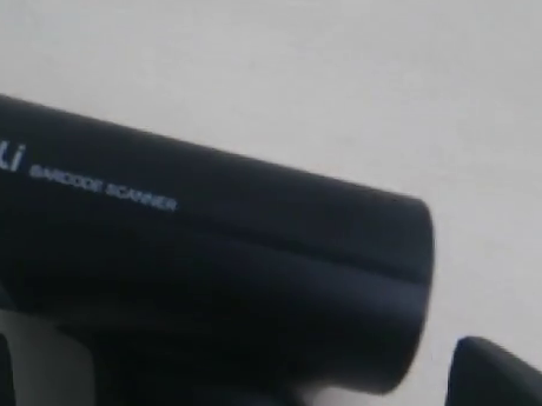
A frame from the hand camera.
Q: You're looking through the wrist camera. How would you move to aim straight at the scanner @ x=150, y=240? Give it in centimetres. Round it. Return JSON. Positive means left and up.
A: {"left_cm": 1, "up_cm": 4}
